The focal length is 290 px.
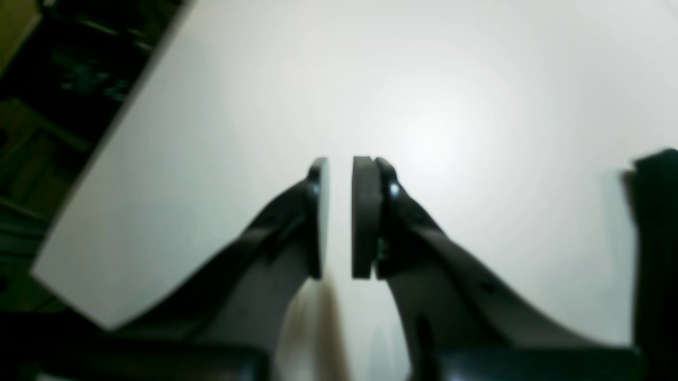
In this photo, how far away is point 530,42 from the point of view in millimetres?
218

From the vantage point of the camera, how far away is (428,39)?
9.18 inches

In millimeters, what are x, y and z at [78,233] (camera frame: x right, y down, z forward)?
(-224, 33, 239)

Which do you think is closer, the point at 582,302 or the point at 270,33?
the point at 582,302

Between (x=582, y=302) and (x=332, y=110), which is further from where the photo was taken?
(x=332, y=110)

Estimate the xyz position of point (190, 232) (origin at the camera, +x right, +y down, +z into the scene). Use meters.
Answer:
(-0.121, 0.031, 0.225)

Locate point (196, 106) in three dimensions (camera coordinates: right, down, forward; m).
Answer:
(-0.131, -0.077, 0.255)

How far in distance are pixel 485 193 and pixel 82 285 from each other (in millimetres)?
315

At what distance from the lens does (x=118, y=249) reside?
230 millimetres

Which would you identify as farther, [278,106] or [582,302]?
[278,106]

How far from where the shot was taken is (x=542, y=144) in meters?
0.20

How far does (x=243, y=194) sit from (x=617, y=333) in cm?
25.7

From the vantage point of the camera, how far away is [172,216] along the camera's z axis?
23.1 cm

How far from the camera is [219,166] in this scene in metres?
0.24

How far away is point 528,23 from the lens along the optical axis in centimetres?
22.2

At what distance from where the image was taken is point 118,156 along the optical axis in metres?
0.25

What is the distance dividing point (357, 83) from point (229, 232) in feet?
0.51

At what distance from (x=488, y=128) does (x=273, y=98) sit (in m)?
0.17

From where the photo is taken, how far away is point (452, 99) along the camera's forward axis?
0.22 meters

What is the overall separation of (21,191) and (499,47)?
6.363 feet

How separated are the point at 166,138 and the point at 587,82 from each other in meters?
0.33
